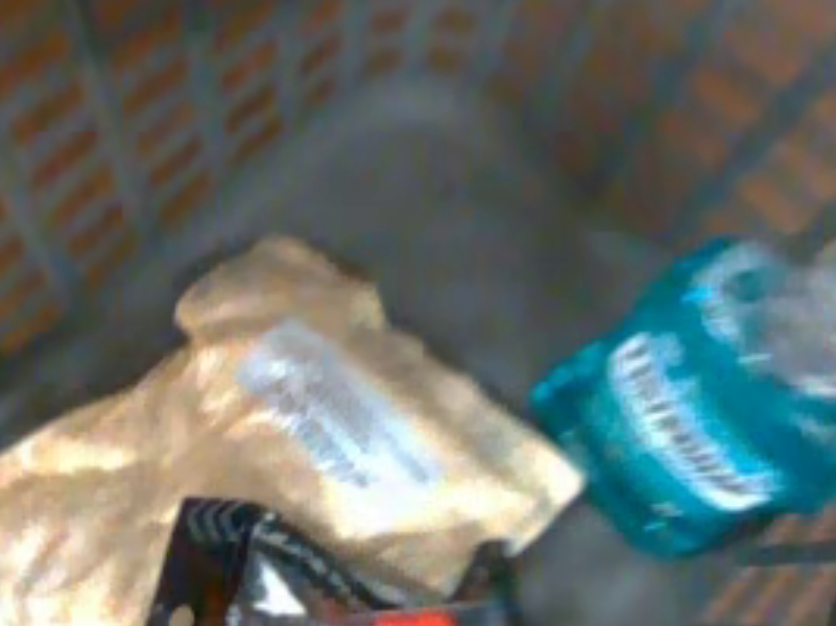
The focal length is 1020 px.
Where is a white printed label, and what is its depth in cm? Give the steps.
Location: (333, 408)
Opposite edges: (264, 336), (414, 500)
Size in pixels = sqrt((414 - 264)^2 + (500 - 336)^2) = 222 px
Real size ≈ 8.1 cm
Distance from the camera = focal length * real size / size in pixels = 1020 * 8.1 / 222 = 37.2 cm
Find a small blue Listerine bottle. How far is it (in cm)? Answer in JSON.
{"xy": [715, 414], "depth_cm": 28.0}
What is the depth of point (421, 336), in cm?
39.3
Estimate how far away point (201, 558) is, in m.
0.330
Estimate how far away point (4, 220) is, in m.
0.302
